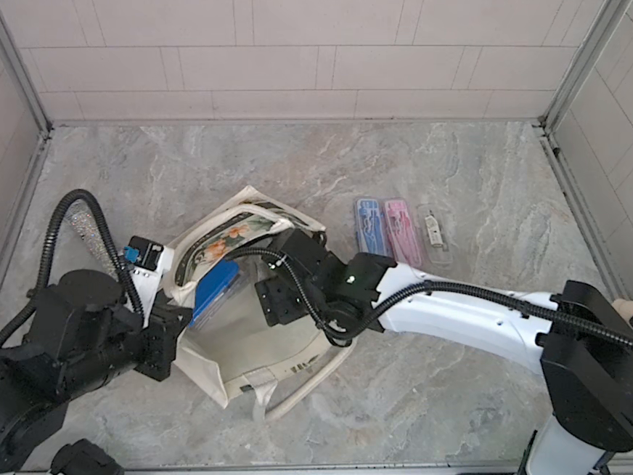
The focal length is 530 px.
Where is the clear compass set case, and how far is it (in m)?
(435, 233), 1.009 m
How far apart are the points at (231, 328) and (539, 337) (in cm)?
50.4
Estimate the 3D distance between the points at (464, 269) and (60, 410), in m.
0.737
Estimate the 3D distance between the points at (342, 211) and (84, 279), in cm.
64.3
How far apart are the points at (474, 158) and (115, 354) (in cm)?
86.9
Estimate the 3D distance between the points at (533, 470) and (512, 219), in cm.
51.8
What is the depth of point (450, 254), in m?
0.986
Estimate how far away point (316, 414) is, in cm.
81.8
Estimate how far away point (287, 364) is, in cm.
74.9
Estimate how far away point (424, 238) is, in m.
1.008
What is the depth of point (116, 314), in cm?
48.0
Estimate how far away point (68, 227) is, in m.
1.010
